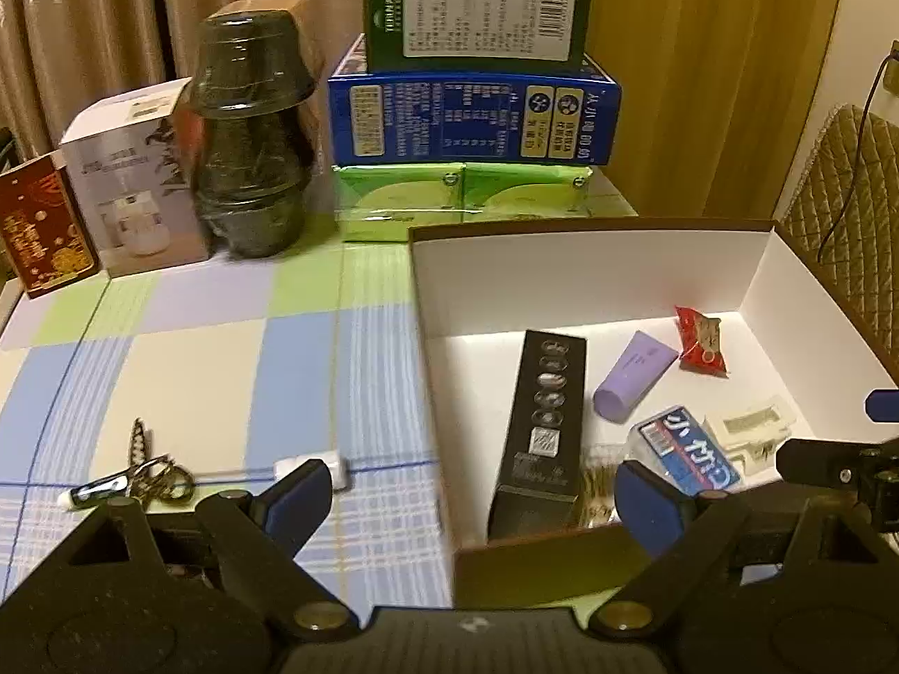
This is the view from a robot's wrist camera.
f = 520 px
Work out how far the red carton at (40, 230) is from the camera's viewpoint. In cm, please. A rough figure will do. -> I'd say 41 centimetres.
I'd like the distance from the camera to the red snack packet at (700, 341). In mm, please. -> Somewhere near 427 millimetres.
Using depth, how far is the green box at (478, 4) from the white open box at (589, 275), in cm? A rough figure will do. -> That's roughly 26 centimetres.
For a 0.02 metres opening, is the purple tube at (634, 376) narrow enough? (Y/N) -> N
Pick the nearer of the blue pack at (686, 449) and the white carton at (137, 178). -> The blue pack is in front.
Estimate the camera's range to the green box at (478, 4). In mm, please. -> It's roughly 381 millimetres from the lens.
